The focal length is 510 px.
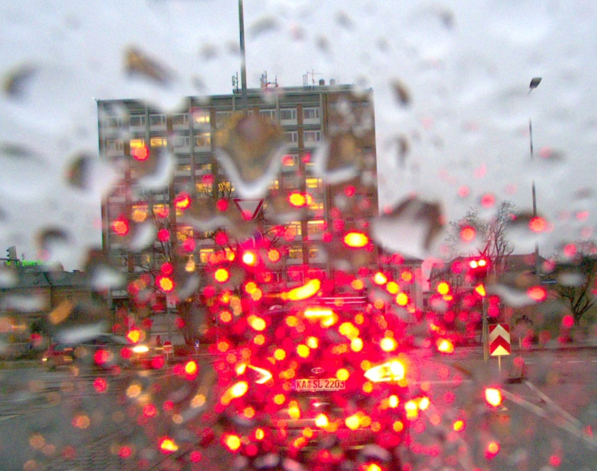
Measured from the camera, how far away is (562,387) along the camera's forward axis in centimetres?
1087

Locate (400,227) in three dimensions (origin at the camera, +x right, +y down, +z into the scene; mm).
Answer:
(3226, -223, 15820)

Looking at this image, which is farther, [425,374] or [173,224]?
[173,224]

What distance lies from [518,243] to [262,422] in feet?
40.5

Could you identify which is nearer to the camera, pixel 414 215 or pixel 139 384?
pixel 414 215

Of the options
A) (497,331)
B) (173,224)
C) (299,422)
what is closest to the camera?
(299,422)

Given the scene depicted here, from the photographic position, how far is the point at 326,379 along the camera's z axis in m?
4.68

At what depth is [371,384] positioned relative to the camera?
4627 mm

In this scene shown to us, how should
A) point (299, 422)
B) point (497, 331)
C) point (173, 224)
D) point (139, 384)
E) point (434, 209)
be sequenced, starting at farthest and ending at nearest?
1. point (139, 384)
2. point (434, 209)
3. point (173, 224)
4. point (497, 331)
5. point (299, 422)

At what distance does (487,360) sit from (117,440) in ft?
28.8

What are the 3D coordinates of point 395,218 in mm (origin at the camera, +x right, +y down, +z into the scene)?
(3051, -502, 15830)

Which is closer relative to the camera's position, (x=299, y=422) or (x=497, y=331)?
(x=299, y=422)

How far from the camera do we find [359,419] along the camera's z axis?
14.9 ft

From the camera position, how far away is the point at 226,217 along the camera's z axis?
1313 cm

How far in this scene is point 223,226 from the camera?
1308cm

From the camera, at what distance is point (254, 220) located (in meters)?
13.2

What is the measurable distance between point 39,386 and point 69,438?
56.1 metres

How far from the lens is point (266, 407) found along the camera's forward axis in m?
4.68

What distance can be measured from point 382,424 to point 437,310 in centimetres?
822

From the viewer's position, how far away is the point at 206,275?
1295 centimetres

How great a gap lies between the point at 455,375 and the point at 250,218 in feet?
21.1

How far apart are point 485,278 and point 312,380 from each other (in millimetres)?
8692

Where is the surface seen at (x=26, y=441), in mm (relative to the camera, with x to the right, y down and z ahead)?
(-3765, 2842, 7138)
